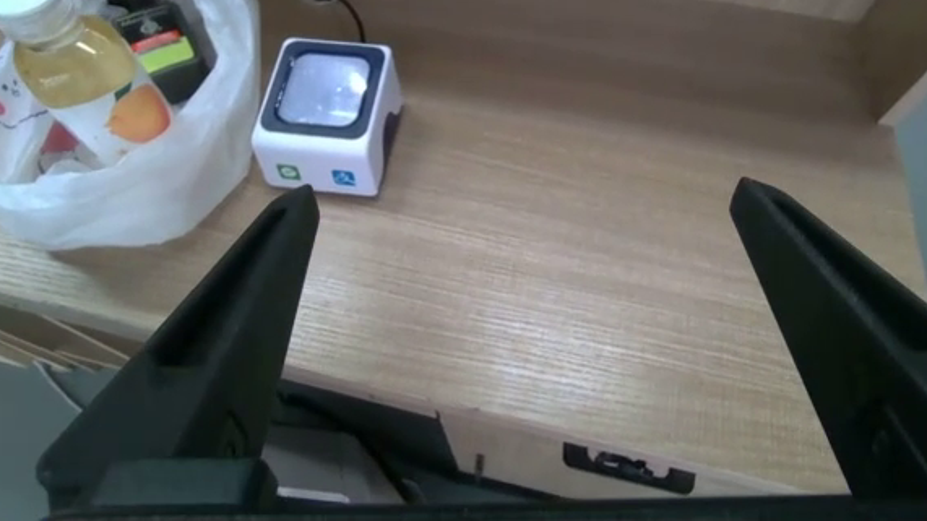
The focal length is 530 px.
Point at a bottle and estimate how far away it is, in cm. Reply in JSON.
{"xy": [83, 75], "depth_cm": 32.7}
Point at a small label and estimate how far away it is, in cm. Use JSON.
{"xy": [289, 172], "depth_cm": 44.4}
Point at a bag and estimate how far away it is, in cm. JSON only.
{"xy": [133, 203], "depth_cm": 36.8}
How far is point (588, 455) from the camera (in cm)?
44.3
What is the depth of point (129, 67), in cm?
35.0
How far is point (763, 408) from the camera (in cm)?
38.2
